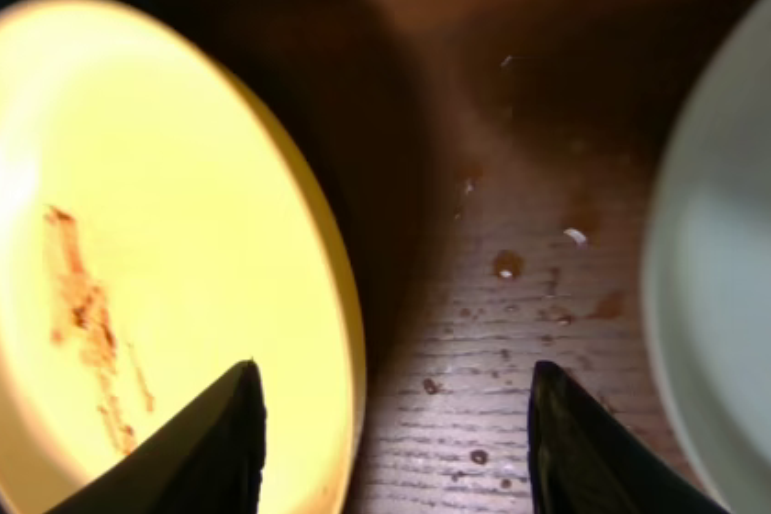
Should you shift left or right to be lined up with the yellow plate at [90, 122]? Answer: left
how far do I still have to push forward to be even with the yellow plate
I need it in millimetres. Number only. Answer: 118
If I want the jaws centered on the yellow plate vertically in the wrist view, how far up or down do I go (millimetres)? Number only. Count up as positive. Answer: 11
